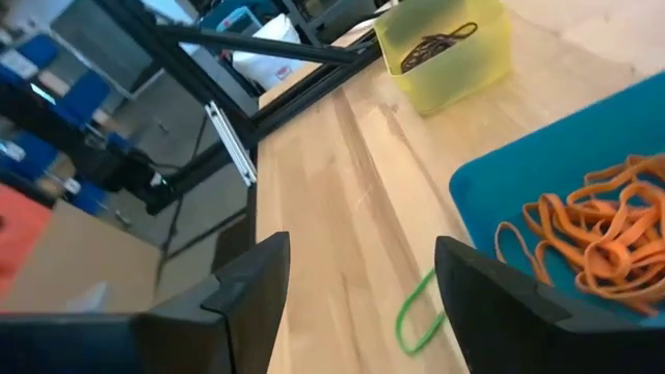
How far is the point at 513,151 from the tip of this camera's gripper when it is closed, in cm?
16.9

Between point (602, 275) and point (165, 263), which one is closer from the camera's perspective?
point (602, 275)

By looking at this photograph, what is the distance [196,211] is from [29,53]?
2361 mm

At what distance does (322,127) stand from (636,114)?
37.6cm

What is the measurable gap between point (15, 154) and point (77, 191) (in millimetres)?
506

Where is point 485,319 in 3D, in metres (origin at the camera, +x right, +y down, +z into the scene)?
(0.035, 0.030, 0.077)

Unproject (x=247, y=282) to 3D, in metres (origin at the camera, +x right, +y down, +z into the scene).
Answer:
(-0.018, 0.019, 0.070)

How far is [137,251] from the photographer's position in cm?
232.1

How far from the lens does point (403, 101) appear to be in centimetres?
44.3

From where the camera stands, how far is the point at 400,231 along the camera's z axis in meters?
0.320

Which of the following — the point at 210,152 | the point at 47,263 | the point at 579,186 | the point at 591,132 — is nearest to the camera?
the point at 591,132

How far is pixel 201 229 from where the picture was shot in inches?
92.88

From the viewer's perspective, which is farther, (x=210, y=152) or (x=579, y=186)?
(x=210, y=152)

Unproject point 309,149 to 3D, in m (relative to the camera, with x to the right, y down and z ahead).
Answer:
(-0.038, -0.061, 0.506)

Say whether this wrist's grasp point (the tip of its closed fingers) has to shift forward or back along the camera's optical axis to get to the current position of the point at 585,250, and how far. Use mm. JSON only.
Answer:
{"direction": "forward", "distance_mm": 102}

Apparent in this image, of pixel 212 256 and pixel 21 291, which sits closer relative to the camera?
pixel 21 291

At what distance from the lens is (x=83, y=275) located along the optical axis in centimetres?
185.9

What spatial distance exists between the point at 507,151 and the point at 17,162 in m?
3.658

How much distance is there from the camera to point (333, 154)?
462 millimetres

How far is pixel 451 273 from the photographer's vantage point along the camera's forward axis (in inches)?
3.64

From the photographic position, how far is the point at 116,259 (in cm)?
212.6

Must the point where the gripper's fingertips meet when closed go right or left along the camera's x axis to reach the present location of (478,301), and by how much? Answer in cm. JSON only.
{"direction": "right", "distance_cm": 2.3}

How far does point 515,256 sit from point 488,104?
0.180 metres

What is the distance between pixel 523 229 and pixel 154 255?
8.722ft

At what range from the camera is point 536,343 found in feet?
0.201

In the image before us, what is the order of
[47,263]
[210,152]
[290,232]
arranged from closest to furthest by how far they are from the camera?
[290,232]
[210,152]
[47,263]

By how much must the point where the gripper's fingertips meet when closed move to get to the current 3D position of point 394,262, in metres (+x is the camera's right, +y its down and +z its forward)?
(0.043, 0.047, 0.194)
